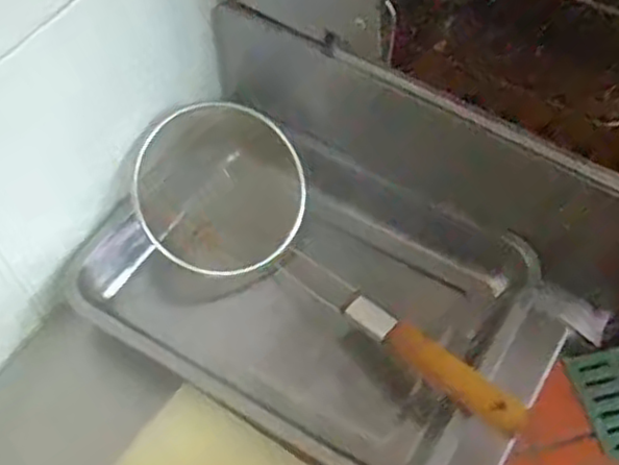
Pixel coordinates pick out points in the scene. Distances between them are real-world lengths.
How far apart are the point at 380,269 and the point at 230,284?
0.141 m

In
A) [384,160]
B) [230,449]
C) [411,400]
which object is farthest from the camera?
[384,160]

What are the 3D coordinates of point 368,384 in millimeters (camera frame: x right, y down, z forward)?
(51, 131, 636)

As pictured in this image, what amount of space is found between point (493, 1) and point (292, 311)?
31.4 centimetres

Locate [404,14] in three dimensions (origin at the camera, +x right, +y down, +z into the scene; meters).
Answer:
(0.084, -0.192, 0.663)

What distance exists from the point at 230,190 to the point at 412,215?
0.177 m

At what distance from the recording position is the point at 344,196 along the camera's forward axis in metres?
0.707

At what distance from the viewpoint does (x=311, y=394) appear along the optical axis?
621mm

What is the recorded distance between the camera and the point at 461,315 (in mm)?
664

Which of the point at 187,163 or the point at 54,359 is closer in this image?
the point at 54,359

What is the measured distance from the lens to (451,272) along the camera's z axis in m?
0.678

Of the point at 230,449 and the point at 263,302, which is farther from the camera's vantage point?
the point at 263,302

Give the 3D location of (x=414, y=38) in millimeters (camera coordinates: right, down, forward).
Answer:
(94, -174, 675)

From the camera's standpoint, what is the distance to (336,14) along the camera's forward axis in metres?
0.595

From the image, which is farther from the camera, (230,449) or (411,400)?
(411,400)

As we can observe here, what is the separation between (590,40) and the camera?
0.585m

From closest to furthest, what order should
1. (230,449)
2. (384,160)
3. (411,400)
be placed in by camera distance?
1. (230,449)
2. (411,400)
3. (384,160)

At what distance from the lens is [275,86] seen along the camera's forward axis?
27.85 inches

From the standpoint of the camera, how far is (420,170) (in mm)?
690

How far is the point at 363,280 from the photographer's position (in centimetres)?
69.3

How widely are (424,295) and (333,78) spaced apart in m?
0.218

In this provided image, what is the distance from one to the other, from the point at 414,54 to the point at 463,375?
0.298 meters

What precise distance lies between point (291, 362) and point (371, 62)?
26.1 cm
